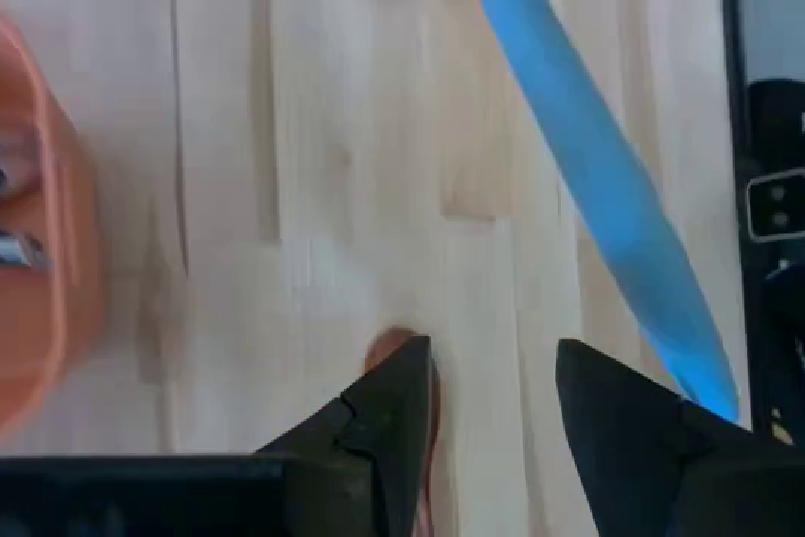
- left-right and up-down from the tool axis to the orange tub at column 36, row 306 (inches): 7.6 left, 1.2 down
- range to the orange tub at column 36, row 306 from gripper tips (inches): 8.6
